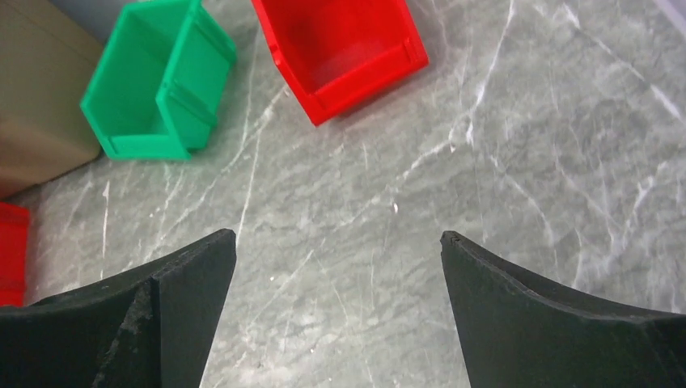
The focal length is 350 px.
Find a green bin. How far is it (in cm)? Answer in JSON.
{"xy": [141, 61], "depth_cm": 42.8}
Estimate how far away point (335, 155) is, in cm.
34.5
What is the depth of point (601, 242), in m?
0.249
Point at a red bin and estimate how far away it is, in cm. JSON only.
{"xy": [346, 48], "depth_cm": 38.4}
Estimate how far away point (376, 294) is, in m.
0.287
